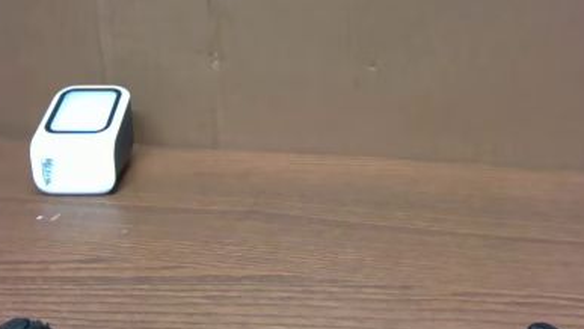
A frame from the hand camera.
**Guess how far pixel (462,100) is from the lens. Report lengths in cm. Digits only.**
58.6

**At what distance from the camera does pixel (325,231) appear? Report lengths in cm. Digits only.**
47.2

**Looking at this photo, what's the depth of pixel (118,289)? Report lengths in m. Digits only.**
0.390

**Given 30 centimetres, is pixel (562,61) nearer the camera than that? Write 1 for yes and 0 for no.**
0

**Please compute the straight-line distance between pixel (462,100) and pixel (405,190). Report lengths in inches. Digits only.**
5.3

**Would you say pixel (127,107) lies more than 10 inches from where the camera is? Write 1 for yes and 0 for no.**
1

